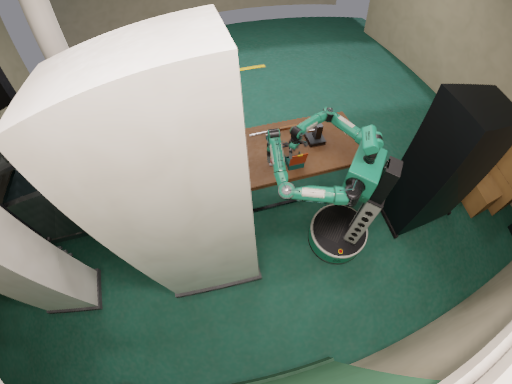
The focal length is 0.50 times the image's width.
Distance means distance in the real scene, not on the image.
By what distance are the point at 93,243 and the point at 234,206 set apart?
94.61 inches

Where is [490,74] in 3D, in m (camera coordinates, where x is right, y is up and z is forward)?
(3.844, 1.926, 2.637)

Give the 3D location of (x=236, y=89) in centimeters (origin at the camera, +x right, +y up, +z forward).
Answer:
(-5.4, 28.5, 67.6)

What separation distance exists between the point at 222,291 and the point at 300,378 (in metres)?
1.121

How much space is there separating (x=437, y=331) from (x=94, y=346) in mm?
3239

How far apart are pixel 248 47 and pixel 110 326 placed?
549.8cm

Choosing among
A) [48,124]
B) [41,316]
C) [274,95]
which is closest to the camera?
[48,124]

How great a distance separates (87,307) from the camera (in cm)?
214.4

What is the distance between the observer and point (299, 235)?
2624mm

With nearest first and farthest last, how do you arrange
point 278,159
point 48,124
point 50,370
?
point 48,124 → point 278,159 → point 50,370

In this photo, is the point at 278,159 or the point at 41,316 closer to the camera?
the point at 278,159

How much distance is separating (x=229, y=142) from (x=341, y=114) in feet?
6.931

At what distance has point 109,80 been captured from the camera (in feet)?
1.768

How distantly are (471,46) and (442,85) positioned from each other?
320.1 centimetres

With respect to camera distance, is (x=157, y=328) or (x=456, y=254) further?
(x=456, y=254)

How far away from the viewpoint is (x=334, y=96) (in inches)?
153.12

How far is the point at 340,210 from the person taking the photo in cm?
245.9

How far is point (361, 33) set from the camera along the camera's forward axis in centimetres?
552.3

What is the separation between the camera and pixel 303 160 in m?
2.092

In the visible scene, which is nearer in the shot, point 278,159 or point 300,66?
point 278,159

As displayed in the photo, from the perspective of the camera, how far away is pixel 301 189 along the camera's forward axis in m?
1.498

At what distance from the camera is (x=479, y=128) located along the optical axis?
3.949 ft

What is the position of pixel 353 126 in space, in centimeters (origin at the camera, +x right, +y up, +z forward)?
(71.4, 48.0, 174.9)
